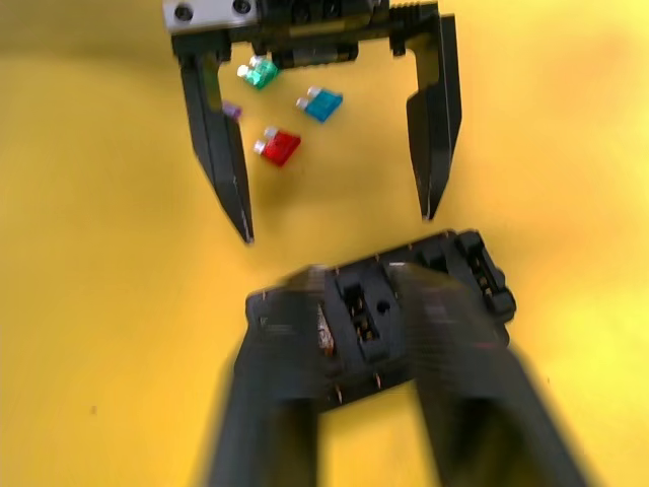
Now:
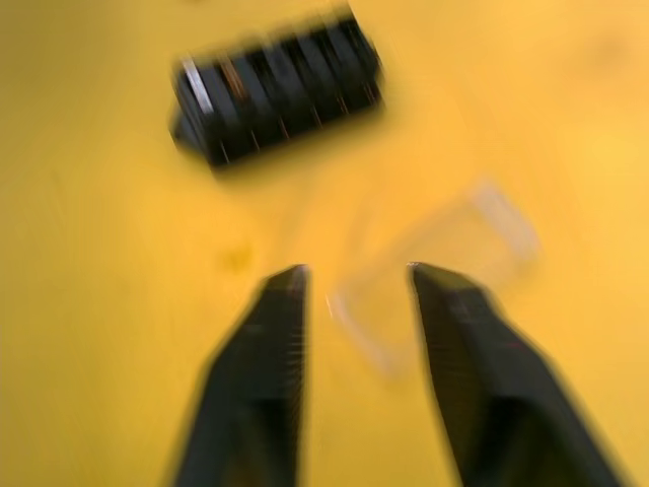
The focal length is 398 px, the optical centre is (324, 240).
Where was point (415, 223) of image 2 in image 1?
out of view
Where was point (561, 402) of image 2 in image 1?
on the gripper
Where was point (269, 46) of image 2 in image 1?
[369, 259]
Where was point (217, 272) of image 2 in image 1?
out of view
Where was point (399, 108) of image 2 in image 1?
[525, 329]
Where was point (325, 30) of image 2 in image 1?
[441, 240]
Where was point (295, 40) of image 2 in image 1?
[403, 252]
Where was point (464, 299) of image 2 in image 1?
on the gripper
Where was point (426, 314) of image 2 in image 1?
on the gripper
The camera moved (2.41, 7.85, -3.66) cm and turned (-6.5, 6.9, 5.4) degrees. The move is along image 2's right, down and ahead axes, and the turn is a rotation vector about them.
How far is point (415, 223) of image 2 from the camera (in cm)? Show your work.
Match in image 1: out of view, so can't triangulate
Depth by eye ≈ 17.6 cm
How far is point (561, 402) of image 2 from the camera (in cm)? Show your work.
Match in image 1: it moves with the camera, so can't triangulate
Depth by eye ≈ 6.0 cm
